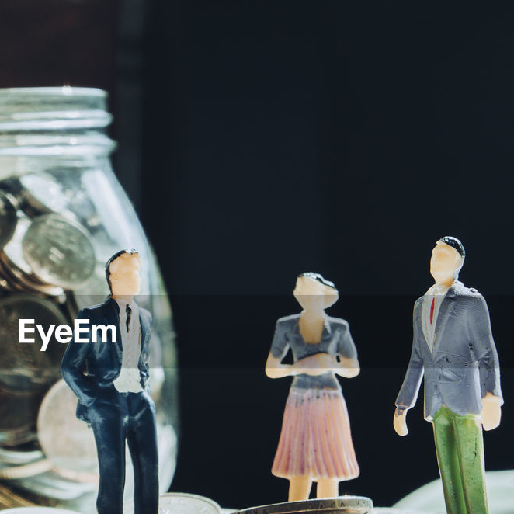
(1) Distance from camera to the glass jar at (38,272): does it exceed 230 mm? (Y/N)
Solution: Y
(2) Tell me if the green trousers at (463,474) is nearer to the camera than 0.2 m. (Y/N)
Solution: N
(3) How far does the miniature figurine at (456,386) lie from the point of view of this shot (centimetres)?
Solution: 29.2 cm
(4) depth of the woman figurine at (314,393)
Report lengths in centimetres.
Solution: 31.0 cm
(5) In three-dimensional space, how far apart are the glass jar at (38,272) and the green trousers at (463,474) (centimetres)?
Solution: 8.3 cm
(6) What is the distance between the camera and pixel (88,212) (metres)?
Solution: 0.334 m
